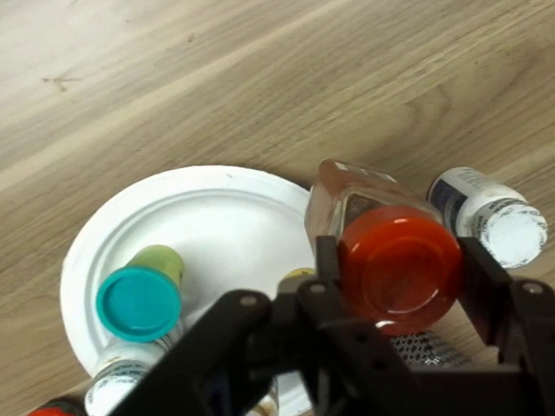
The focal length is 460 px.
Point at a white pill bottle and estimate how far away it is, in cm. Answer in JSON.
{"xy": [488, 213], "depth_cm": 25.9}
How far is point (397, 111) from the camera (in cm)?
31.7
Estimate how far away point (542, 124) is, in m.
0.328
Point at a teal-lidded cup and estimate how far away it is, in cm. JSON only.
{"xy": [139, 298], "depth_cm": 28.6}
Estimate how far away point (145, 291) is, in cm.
28.4
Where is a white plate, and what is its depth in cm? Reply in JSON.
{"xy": [220, 211], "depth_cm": 32.4}
